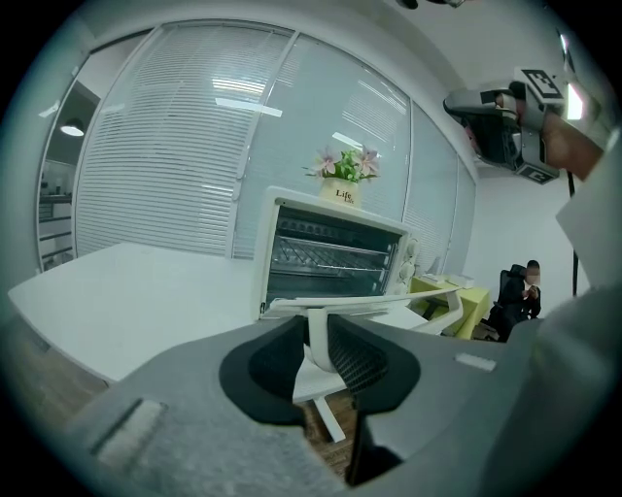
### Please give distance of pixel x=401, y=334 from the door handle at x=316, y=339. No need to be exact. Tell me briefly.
About 6 cm, straight-line.

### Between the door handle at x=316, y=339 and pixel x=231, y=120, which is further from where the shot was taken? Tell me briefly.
It's pixel x=231, y=120.

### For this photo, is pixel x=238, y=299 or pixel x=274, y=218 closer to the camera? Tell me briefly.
Pixel x=274, y=218, by the look of it.

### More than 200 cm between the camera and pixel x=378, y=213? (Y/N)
N.

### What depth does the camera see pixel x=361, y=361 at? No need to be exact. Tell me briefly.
Around 7 cm.

